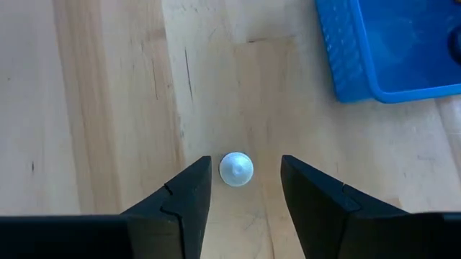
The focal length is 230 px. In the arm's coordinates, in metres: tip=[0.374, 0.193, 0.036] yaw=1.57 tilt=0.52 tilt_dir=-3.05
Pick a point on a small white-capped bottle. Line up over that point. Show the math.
Small white-capped bottle: at (235, 169)
Going straight down, the gripper lands at: (251, 168)
Error right in the image ~ -0.008 m
Error up in the image ~ 0.000 m
Image right, in the arm's axes = (cos(yaw), sin(yaw)) = (cos(1.57), sin(1.57)) = (0.001, 1.000)
Image up, in the arm's axes = (-sin(yaw), cos(yaw)) = (-1.000, 0.001)
Move = error right * image right + error up * image up = -0.008 * (0.001, 1.000) + 0.000 * (-1.000, 0.001) = (0.000, -0.008) m
Goal = tip + move = (0.374, 0.193) + (0.000, -0.008) = (0.374, 0.185) m
Length of the move = sqrt(0.000**2 + (-0.008)**2) = 0.008 m
Lined up already (within 0.02 m)? 0.008 < 0.02, so yes
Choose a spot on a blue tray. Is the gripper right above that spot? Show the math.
Blue tray: at (390, 50)
Going straight down, the gripper lands at: (251, 168)
Error right in the image ~ 0.102 m
Error up in the image ~ 0.084 m
Image right, in the arm's axes = (cos(yaw), sin(yaw)) = (cos(1.57), sin(1.57)) = (0.001, 1.000)
Image up, in the arm's axes = (-sin(yaw), cos(yaw)) = (-1.000, 0.001)
Move = error right * image right + error up * image up = 0.102 * (0.001, 1.000) + 0.084 * (-1.000, 0.001) = (-0.084, 0.102) m
Goal = tip + move = (0.374, 0.193) + (-0.084, 0.102) = (0.290, 0.295) m
Length of the move = sqrt((-0.084)**2 + 0.102**2) = 0.132 m
Lined up (within 0.02 m)? 0.132 >= 0.02, so no
